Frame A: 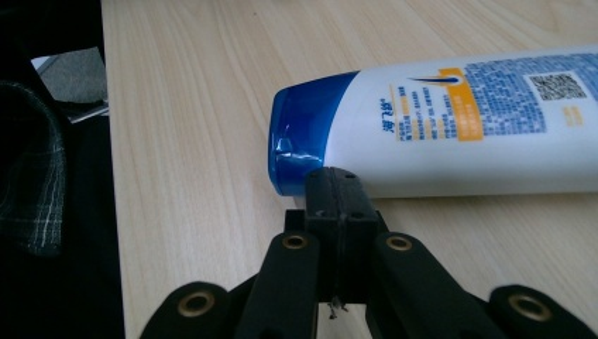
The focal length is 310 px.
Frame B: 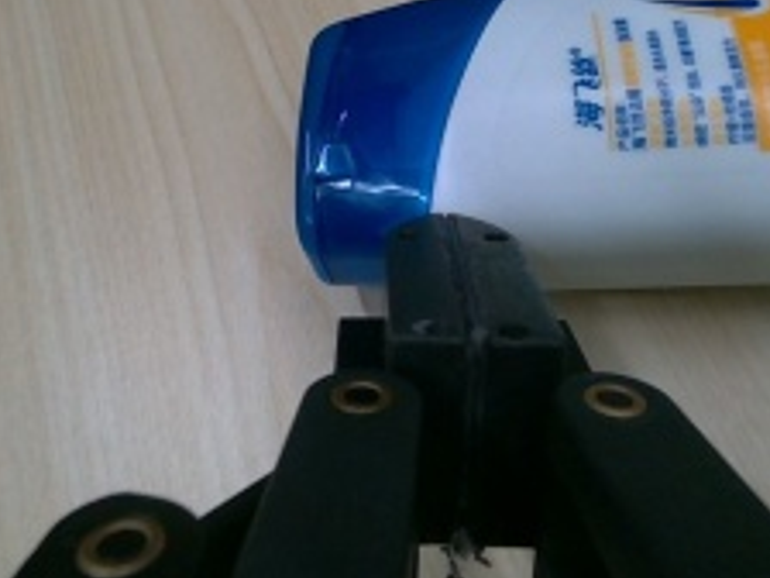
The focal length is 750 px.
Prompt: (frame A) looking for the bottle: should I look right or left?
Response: Right

